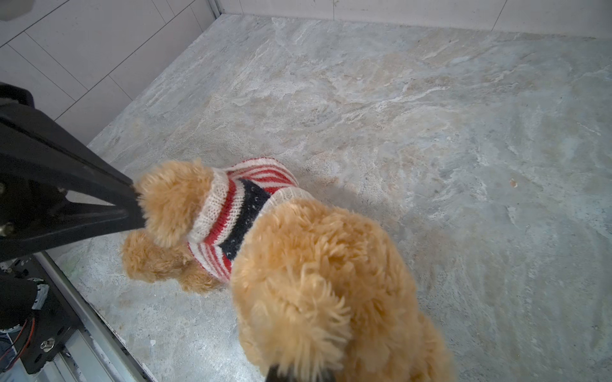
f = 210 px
From the camera's viewpoint, the closer of the point at 339,50 and the point at 485,324 is the point at 485,324.
Looking through the camera, the point at 220,65 is about 0.533 m away.
The range from the camera to the point at 53,86 is 0.478 m.
The camera sees the point at 528,17 at a depth of 0.378 m.
Looking at the point at 488,292 and the point at 221,144, the camera sits closer to the point at 488,292.
